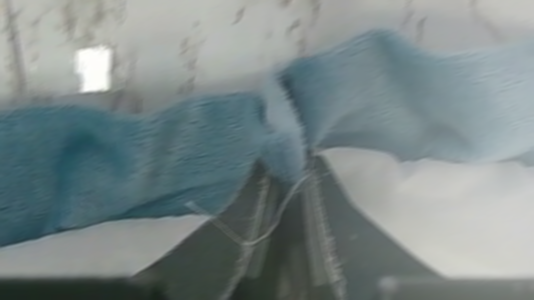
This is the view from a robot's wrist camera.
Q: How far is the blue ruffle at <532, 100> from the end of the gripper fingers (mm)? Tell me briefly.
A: About 61 mm.
